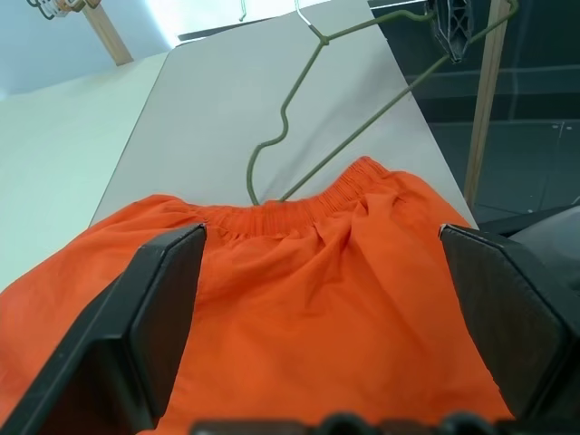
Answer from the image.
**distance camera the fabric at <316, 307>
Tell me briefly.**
About 23.8 cm from the camera.

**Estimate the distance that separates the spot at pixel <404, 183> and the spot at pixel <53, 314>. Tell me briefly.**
It comes to 28.5 cm.

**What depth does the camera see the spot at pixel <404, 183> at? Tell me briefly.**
Around 27.1 cm.

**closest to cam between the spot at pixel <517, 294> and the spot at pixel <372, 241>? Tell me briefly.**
The closer one is the spot at pixel <517, 294>.

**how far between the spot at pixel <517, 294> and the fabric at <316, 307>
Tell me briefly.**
Roughly 17.5 cm in a straight line.

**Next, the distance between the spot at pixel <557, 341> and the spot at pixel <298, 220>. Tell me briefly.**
That's roughly 23.1 cm.

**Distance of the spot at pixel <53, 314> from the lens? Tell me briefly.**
26.5 cm or so.

